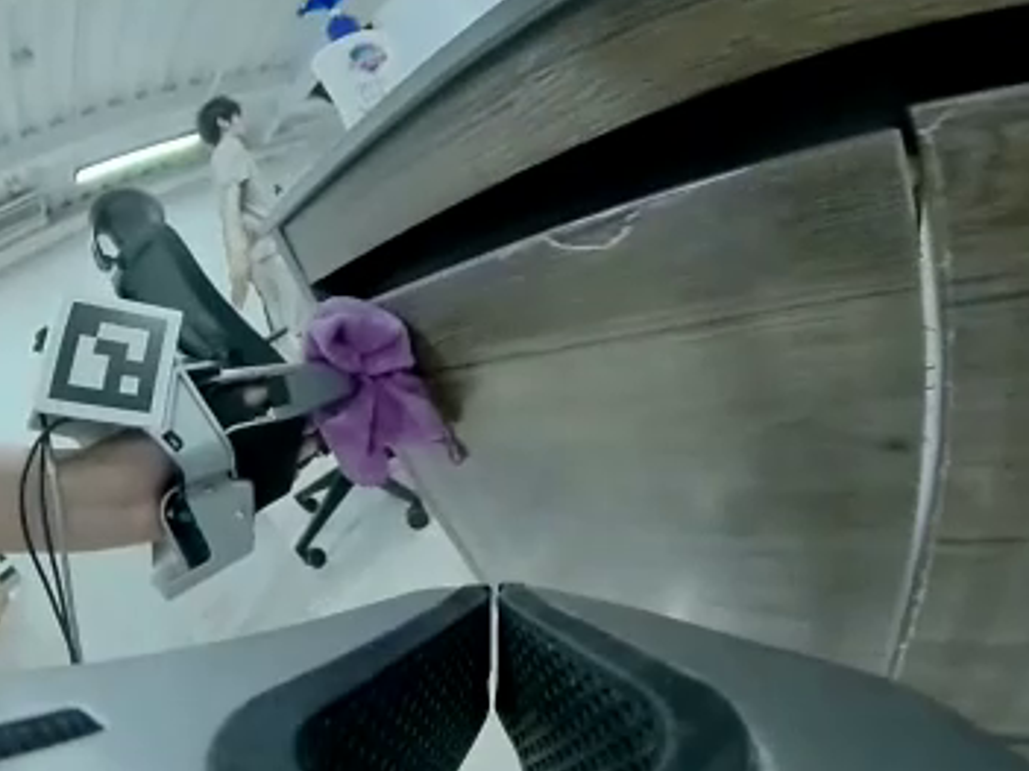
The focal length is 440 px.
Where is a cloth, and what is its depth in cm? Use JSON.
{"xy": [373, 388], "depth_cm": 30.8}
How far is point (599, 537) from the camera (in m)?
0.30
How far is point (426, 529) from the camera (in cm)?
119.1
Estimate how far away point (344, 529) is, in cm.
136.3
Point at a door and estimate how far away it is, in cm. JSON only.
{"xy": [725, 388], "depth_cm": 19.2}
